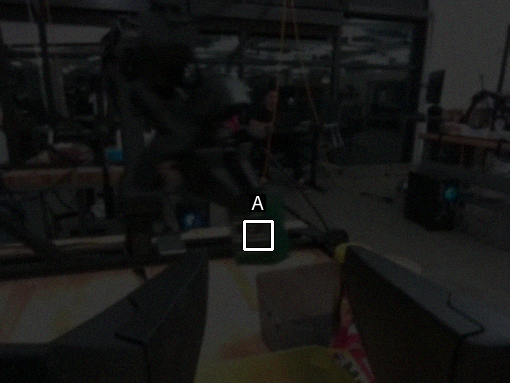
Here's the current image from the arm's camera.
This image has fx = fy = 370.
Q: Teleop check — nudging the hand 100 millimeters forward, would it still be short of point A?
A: yep
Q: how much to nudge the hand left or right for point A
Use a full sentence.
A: The side offset from the fingertips to point A works out to 2 millimeters to the left.
